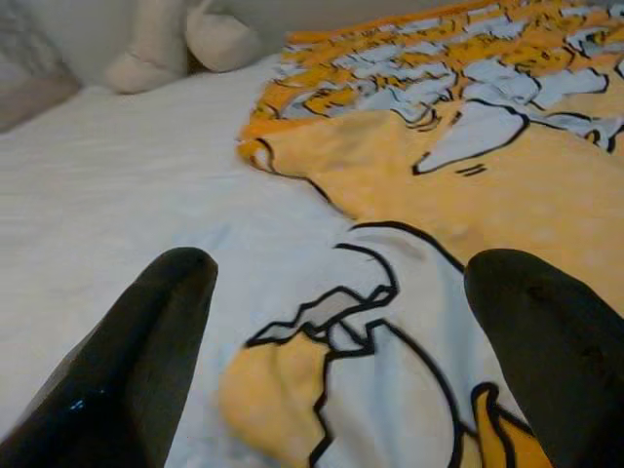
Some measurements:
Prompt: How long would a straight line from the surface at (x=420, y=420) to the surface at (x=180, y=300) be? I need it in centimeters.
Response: approximately 19.1 centimeters

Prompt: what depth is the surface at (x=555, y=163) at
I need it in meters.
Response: approximately 0.307 meters

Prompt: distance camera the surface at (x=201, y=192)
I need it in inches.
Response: approximately 20.1 inches

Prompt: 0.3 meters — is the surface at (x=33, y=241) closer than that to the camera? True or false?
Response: false

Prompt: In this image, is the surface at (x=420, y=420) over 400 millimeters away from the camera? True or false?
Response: false

